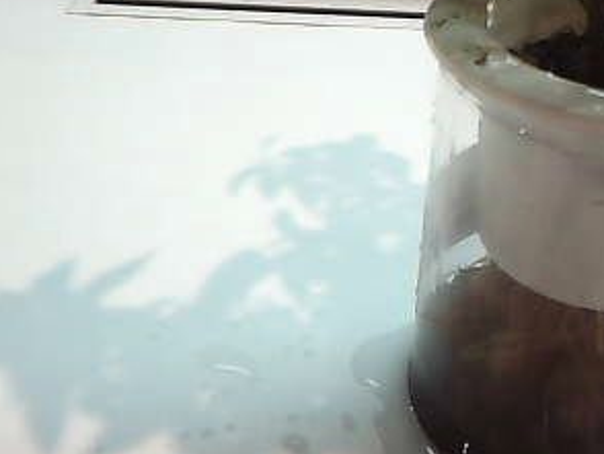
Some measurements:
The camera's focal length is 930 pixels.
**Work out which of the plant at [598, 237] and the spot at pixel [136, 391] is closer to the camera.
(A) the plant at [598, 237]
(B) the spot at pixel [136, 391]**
A

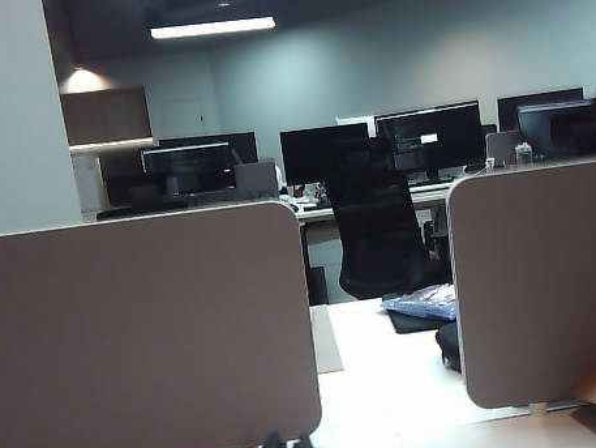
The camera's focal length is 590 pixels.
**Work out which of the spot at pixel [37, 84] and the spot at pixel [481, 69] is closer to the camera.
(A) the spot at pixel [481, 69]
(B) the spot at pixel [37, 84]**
B

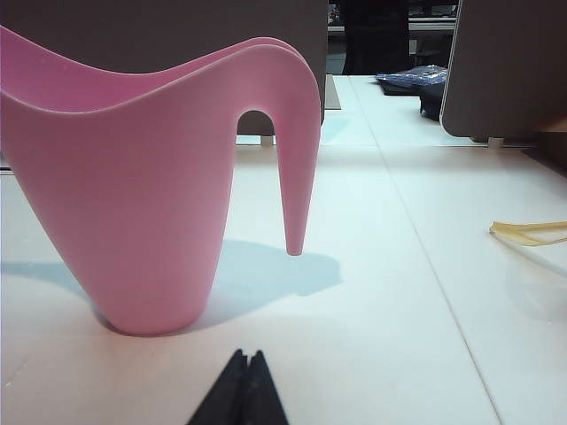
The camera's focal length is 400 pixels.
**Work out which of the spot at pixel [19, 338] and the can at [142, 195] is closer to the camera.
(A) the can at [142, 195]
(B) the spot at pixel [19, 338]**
A

